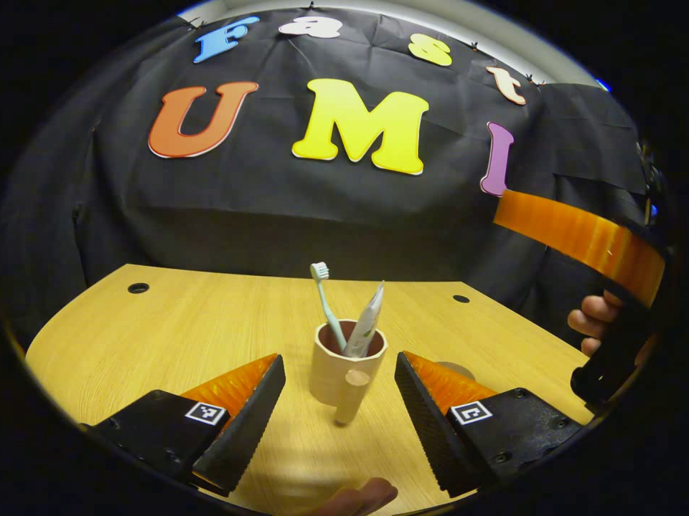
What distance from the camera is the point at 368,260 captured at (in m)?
0.576

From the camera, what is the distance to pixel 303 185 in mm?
467

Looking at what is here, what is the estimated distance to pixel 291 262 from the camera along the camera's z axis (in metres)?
0.516

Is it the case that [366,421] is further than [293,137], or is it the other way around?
[293,137]

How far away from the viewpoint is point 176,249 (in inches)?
16.52

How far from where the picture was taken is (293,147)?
0.436 meters

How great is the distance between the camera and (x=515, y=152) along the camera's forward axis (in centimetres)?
57.0

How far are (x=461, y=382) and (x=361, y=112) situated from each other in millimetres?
586

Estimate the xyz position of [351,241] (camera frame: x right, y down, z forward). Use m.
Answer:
(0.016, -0.044, 0.542)

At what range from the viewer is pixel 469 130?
51.1 centimetres

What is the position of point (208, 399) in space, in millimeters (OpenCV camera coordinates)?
(-63, 74, 73)

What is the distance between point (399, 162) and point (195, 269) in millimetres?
564

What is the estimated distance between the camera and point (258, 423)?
0.076 metres

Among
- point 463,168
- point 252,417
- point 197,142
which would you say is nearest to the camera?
point 252,417

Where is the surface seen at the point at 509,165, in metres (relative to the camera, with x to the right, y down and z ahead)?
(0.566, -0.364, 0.578)

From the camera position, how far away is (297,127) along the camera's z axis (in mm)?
426

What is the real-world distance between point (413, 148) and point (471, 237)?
0.360m

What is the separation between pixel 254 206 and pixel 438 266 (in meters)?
0.540

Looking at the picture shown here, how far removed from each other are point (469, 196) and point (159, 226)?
816mm

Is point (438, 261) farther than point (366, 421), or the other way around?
point (438, 261)

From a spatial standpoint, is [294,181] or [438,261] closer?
[294,181]

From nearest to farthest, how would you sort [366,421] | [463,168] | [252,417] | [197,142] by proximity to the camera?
1. [252,417]
2. [366,421]
3. [197,142]
4. [463,168]

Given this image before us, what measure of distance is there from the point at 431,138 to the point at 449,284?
49.1 centimetres
